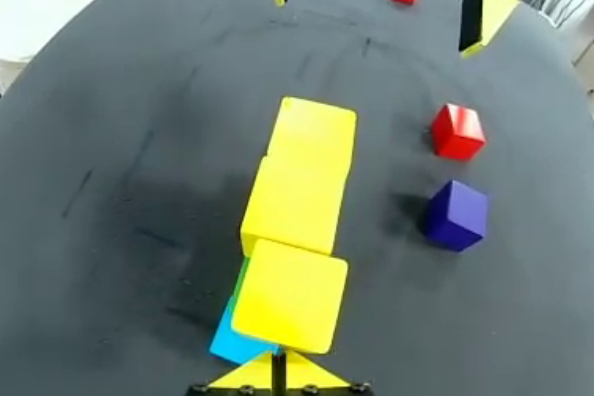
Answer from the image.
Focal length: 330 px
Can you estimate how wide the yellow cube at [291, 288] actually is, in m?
0.03 m.

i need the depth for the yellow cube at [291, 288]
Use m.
0.10 m.

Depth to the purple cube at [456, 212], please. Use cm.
18 cm.

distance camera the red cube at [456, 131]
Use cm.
21 cm.

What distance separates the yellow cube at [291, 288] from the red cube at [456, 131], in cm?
19 cm.

